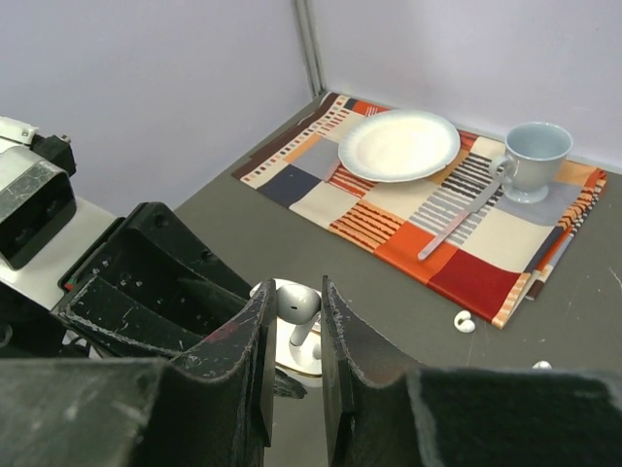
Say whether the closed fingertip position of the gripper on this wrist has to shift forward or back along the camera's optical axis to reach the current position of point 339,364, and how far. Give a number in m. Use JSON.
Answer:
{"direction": "back", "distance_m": 0.073}

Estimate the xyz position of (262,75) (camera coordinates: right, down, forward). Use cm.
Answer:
(-10.4, -35.0, 82.4)

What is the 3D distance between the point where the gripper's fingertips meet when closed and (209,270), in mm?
82

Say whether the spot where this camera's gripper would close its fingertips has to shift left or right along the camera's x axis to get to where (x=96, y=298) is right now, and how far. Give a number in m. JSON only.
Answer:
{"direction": "left", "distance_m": 0.096}

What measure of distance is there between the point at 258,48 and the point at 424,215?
1.623ft

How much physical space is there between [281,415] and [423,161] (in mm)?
645

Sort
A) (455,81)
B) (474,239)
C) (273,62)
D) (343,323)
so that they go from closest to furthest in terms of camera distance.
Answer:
1. (343,323)
2. (474,239)
3. (455,81)
4. (273,62)

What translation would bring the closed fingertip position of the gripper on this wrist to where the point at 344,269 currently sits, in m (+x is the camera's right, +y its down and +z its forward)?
(0.054, 0.029, 0.419)

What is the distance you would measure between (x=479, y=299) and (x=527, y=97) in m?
0.378

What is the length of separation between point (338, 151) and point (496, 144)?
27.3 cm

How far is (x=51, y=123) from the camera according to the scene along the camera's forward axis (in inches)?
22.57

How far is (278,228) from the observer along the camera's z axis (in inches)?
25.63

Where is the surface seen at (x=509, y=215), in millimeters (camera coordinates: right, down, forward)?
(298, -32, 567)

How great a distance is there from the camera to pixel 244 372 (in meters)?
0.067

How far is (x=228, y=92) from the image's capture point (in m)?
0.778

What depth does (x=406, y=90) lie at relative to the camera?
79.3 cm

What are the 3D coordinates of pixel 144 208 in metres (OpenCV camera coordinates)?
(-0.090, -0.015, 0.205)

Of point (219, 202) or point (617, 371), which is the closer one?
point (617, 371)

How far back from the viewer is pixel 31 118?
0.553 metres

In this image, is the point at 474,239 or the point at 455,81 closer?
the point at 474,239

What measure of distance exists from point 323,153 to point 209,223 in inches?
10.29

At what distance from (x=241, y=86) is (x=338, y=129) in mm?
223

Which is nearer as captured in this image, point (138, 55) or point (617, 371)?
point (617, 371)

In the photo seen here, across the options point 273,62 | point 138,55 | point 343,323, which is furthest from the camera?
point 273,62

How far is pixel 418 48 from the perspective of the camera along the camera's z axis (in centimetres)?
71.2

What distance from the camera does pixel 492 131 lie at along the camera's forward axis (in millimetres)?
713

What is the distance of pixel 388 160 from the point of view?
2.247 ft
